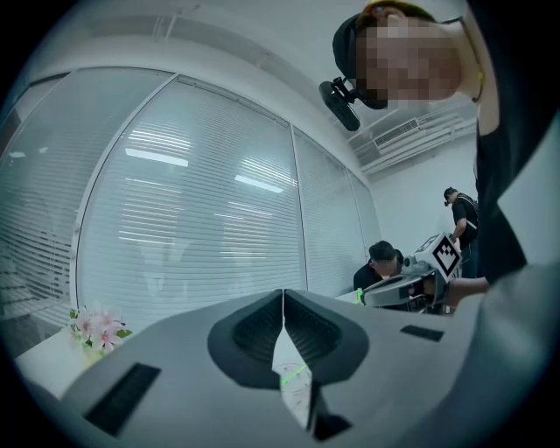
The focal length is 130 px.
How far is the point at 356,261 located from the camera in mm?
1237

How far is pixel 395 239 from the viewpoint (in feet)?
6.488

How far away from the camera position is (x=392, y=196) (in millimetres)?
2121

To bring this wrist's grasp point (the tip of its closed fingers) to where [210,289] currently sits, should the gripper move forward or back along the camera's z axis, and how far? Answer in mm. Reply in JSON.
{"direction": "forward", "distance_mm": 351}

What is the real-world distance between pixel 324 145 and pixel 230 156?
125.9cm

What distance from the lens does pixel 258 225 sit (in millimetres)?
673

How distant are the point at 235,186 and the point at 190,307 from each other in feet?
1.886

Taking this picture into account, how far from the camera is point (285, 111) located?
1135 mm

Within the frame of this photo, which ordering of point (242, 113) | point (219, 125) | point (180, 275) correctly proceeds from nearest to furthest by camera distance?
1. point (180, 275)
2. point (219, 125)
3. point (242, 113)

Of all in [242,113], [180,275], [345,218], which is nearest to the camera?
[180,275]

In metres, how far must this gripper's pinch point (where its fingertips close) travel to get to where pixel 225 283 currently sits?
0.498

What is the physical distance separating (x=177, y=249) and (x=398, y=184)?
3308 millimetres

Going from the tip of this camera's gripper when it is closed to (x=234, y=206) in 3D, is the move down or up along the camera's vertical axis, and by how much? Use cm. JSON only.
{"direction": "up", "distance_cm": 14.1}

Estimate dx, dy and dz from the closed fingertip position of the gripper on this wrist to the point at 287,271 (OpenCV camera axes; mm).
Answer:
(29, 206, 601)

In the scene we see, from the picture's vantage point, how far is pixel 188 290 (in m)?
0.408

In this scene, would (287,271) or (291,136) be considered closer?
(287,271)

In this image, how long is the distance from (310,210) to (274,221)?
13.35 inches

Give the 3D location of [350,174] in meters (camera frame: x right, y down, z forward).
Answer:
(1.056, -0.769, 1.800)

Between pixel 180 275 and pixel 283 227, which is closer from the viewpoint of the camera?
pixel 180 275

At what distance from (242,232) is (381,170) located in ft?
10.406

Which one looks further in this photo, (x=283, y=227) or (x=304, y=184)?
(x=304, y=184)

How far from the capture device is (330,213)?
3.651 feet

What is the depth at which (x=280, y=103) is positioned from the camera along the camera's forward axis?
112.8 cm

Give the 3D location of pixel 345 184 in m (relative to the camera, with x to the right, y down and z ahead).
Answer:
(0.817, -0.521, 1.542)

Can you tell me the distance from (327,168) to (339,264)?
1.009 meters

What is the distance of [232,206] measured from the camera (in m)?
0.606

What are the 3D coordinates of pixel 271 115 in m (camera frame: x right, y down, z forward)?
(-0.082, -0.994, 0.988)
